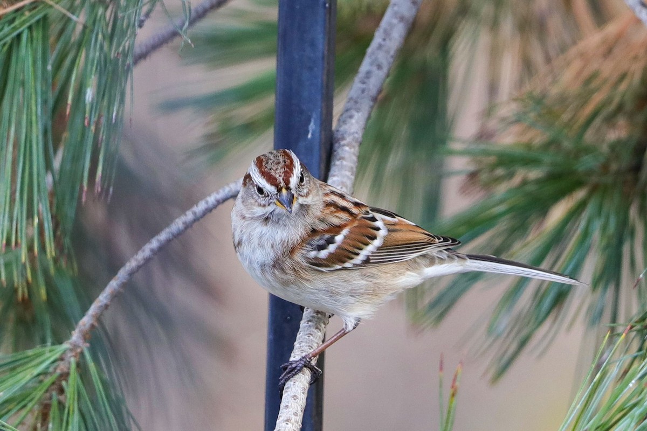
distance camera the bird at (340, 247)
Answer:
0.372 m or so.
